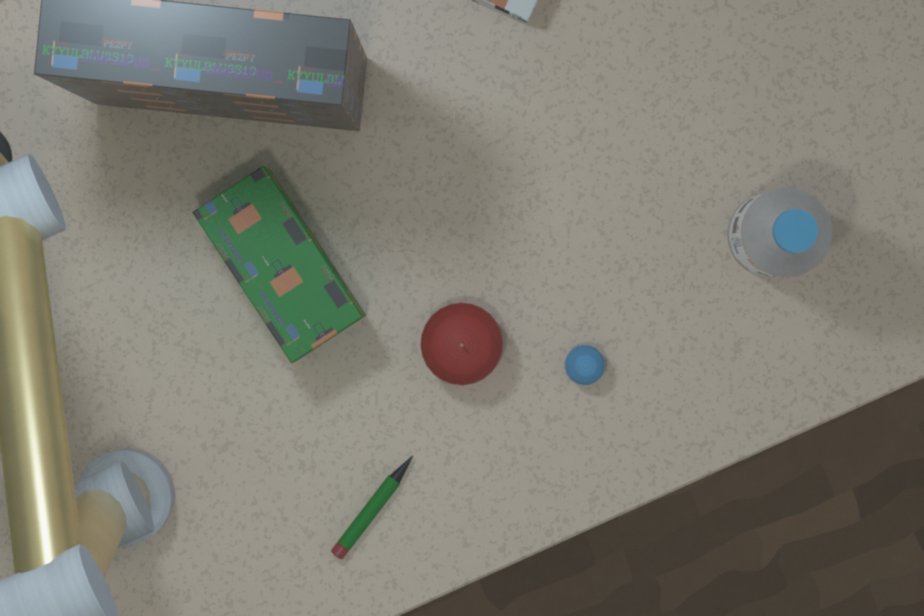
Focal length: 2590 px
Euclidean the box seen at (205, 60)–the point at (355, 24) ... 1.0 feet
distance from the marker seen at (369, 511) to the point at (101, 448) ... 0.7 feet
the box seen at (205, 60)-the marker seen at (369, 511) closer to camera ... the box
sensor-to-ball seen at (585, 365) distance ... 6.3 feet
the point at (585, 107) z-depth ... 6.4 feet
